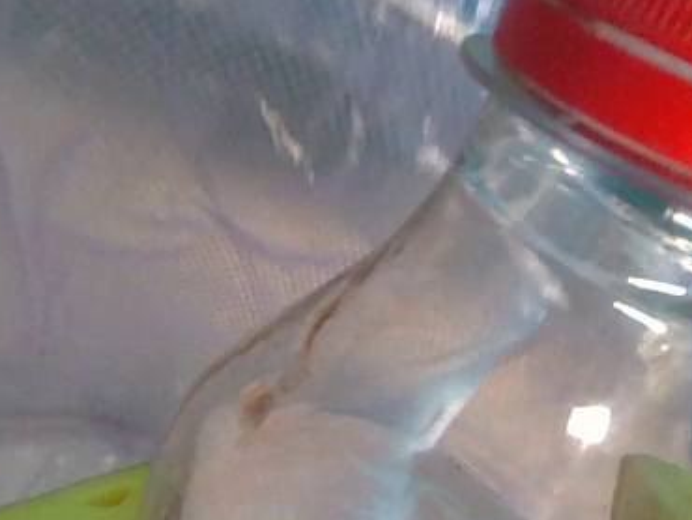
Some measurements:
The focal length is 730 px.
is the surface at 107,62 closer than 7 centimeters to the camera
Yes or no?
No.
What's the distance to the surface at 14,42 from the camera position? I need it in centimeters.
About 15.4 centimeters from the camera.
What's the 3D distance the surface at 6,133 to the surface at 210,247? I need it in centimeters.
Estimated: 6.3 centimeters.
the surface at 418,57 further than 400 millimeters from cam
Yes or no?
No.
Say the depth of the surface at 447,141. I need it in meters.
It's about 0.168 meters away.
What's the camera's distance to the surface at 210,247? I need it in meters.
0.216 meters from the camera.
